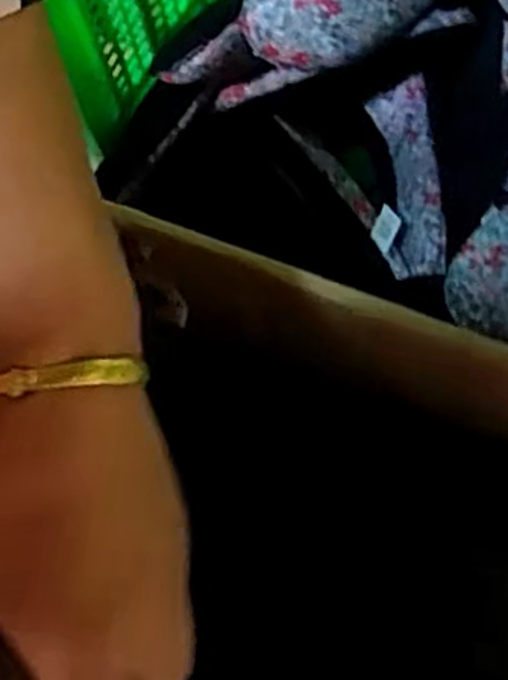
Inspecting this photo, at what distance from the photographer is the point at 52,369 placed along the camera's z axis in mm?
276

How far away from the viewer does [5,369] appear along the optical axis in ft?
0.91

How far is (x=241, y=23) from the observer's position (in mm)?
624

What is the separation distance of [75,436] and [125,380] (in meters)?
0.02

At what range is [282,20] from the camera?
60.5 cm

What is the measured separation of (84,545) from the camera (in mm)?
275

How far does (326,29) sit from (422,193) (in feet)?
0.46

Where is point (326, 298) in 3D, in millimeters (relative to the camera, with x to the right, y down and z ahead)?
(38, -22, 478)

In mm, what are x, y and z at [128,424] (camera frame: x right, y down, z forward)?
(-37, 24, 289)

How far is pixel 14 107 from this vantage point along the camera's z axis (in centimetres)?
27.5

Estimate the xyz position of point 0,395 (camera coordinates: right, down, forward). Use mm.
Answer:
(-71, 14, 276)

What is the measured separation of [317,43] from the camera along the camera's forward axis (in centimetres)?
60.7

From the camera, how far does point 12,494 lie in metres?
0.27

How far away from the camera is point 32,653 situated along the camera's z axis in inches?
11.17
